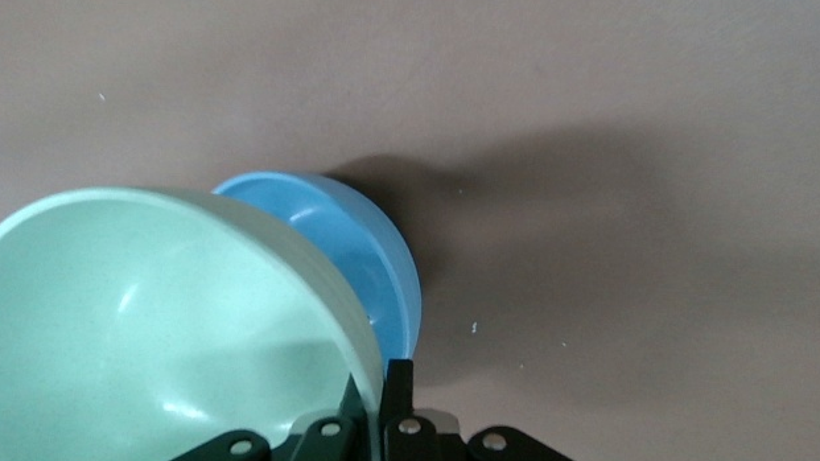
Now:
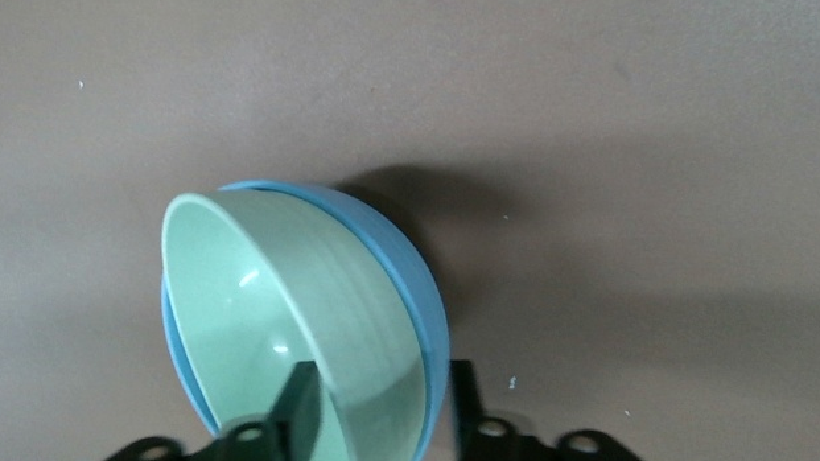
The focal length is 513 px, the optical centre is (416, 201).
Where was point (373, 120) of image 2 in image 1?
[350, 118]
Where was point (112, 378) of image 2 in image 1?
hidden
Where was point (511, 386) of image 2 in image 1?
[473, 330]
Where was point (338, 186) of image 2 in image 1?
[328, 174]
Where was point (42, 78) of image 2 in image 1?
[68, 92]
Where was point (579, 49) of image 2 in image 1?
[507, 54]
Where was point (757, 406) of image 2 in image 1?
[659, 330]
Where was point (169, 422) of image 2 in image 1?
hidden
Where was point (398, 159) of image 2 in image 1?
[372, 148]
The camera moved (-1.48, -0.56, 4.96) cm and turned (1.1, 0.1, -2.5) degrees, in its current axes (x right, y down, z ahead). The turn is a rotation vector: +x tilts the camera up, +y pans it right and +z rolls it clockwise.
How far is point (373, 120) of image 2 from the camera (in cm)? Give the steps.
Match in image 1: (350, 118)
Lens distortion: small
With the camera's turn undone = (350, 118) rotated by (-1.1, -0.1, 2.5) degrees = (353, 125)
Parallax in x = 353 - 373 = -20 px
Pixels from centre = 353 - 416 = -63 px
Depth = (focal length * move right - pixels from centre * move ahead) / parallax = (513 * (-1.48) - (-63) * 4.96) / (-20) = (-759.24 - (-312.48)) / (-20) = -446.76 / (-20) = 22.3 cm
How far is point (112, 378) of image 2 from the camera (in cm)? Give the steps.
Match in image 1: hidden, so can't triangulate
Depth: about 35.4 cm
